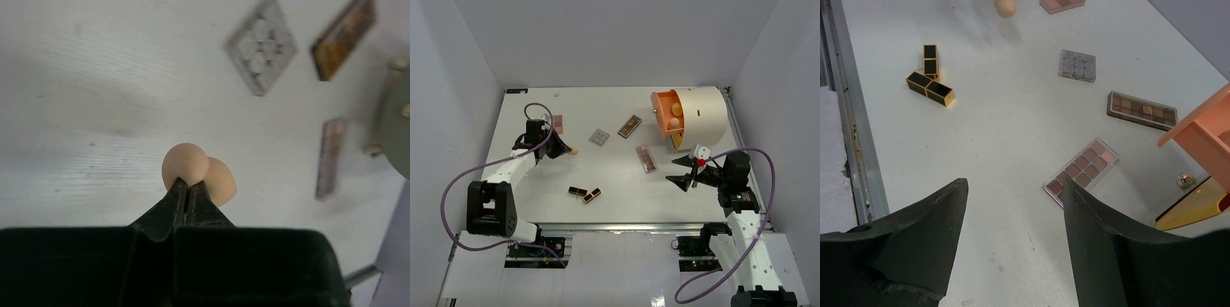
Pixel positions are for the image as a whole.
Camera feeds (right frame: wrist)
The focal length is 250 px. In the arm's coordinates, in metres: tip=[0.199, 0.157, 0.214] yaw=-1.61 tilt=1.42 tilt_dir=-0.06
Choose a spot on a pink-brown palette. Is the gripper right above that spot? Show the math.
Pink-brown palette: at (1083, 167)
Where the gripper would land: (996, 247)
Error right in the picture ≈ 0.123 m
Error up in the picture ≈ 0.120 m
Picture right, in the arm's axes = (cos(yaw), sin(yaw)) = (cos(-1.61), sin(-1.61)) = (-0.039, -0.999)
Picture up, in the arm's axes = (-sin(yaw), cos(yaw)) = (0.999, -0.039)
Move = error right × picture right + error up × picture up = 0.123 × (-0.039, -0.999) + 0.120 × (0.999, -0.039) = (0.115, -0.128) m
Target = tip + move = (0.199, 0.157) + (0.115, -0.128) = (0.314, 0.029) m
Length of the move = √(0.115² + (-0.128)²) = 0.172 m
Lined up (within 0.02 m)? 0.172 ≥ 0.02, so no
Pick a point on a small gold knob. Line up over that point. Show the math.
Small gold knob: at (1184, 180)
Where the gripper would land: (996, 247)
Error right in the picture ≈ 0.242 m
Error up in the picture ≈ 0.082 m
Picture right, in the arm's axes = (cos(yaw), sin(yaw)) = (cos(-1.61), sin(-1.61)) = (-0.039, -0.999)
Picture up, in the arm's axes = (-sin(yaw), cos(yaw)) = (0.999, -0.039)
Move = error right × picture right + error up × picture up = 0.242 × (-0.039, -0.999) + 0.082 × (0.999, -0.039) = (0.072, -0.245) m
Target = tip + move = (0.199, 0.157) + (0.072, -0.245) = (0.271, -0.088) m
Length of the move = √(0.072² + (-0.245)²) = 0.255 m
Lined up before the move (within 0.02 m)? 0.255 ≥ 0.02, so no
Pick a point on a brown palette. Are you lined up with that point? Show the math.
Brown palette: at (1142, 110)
Where the gripper would land: (996, 247)
Error right in the picture ≈ 0.248 m
Error up in the picture ≈ 0.246 m
Picture right, in the arm's axes = (cos(yaw), sin(yaw)) = (cos(-1.61), sin(-1.61)) = (-0.039, -0.999)
Picture up, in the arm's axes = (-sin(yaw), cos(yaw)) = (0.999, -0.039)
Move = error right × picture right + error up × picture up = 0.248 × (-0.039, -0.999) + 0.246 × (0.999, -0.039) = (0.236, -0.257) m
Target = tip + move = (0.199, 0.157) + (0.236, -0.257) = (0.435, -0.100) m
Length of the move = √(0.236² + (-0.257)²) = 0.349 m
Lined up (within 0.02 m)? 0.349 ≥ 0.02, so no
